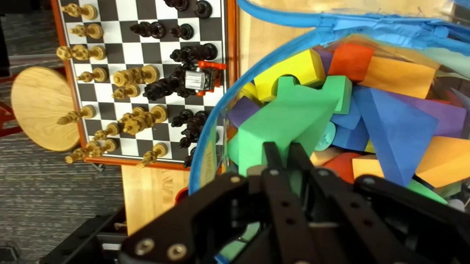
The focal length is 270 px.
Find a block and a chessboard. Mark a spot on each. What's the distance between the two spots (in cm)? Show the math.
Block: pixel (353, 54), depth: about 29.1 cm
Chessboard: pixel (134, 50), depth: about 52.0 cm
Gap across the image: about 33.0 cm
Depth gap = 52.0 - 29.1 = 22.9 cm
Distance = sqrt(gap across the image^2 + depth gap^2) = sqrt(33.0^2 + 22.9^2) = 40.2 cm
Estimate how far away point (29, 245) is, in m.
2.38
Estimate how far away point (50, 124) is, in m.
1.04
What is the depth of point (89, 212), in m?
2.09
